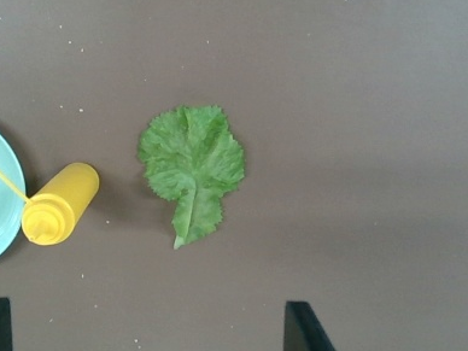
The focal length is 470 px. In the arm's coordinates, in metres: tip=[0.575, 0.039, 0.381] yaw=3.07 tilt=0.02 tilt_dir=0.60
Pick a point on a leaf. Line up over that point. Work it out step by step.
Leaf: pixel (188, 151)
Where the gripper would land: (174, 153)
Error right in the image ≈ 0.016 m
Error up in the image ≈ 0.002 m
Image right, in the arm's axes = (cos(yaw), sin(yaw)) = (cos(3.07), sin(3.07)) = (-0.997, 0.072)
Image up, in the arm's axes = (-sin(yaw), cos(yaw)) = (-0.072, -0.997)
Move = error right × image right + error up × image up = 0.016 × (-0.997, 0.072) + 0.002 × (-0.072, -0.997) = (-0.016, -0.001) m
New position = tip + move = (0.575, 0.039) + (-0.016, -0.001) = (0.559, 0.038) m
Length of the move = √((-0.016)² + (-0.001)²) = 0.016 m
Lined up already (within 0.02 m)? 0.016 < 0.02, so yes
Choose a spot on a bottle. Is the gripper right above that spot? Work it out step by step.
Bottle: pixel (52, 212)
Where the gripper would land: (174, 153)
Error right in the image ≈ -0.102 m
Error up in the image ≈ -0.029 m
Image right, in the arm's axes = (cos(yaw), sin(yaw)) = (cos(3.07), sin(3.07)) = (-0.997, 0.072)
Image up, in the arm's axes = (-sin(yaw), cos(yaw)) = (-0.072, -0.997)
Move = error right × image right + error up × image up = -0.102 × (-0.997, 0.072) + (-0.029) × (-0.072, -0.997) = (0.104, 0.022) m
New position = tip + move = (0.575, 0.039) + (0.104, 0.022) = (0.679, 0.061) m
Length of the move = √(0.104² + 0.022²) = 0.106 m
Lined up (within 0.02 m)? 0.106 ≥ 0.02, so no
